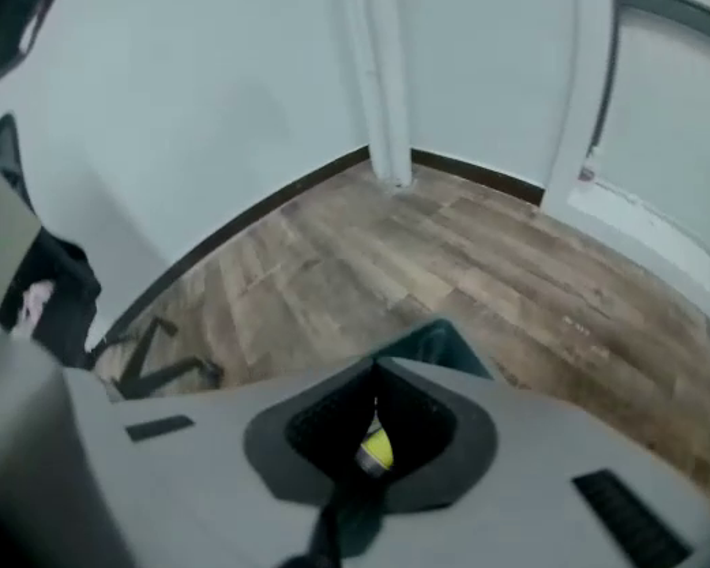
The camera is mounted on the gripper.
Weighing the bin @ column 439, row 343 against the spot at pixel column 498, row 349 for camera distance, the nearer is the bin @ column 439, row 343.
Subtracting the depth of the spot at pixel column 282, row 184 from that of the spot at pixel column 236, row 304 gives -28.6 centimeters.
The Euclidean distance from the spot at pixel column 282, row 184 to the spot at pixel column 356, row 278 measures 73.0 centimeters.
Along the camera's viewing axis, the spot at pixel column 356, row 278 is 63.9 centimeters out.
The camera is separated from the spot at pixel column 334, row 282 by 65.1 centimeters.
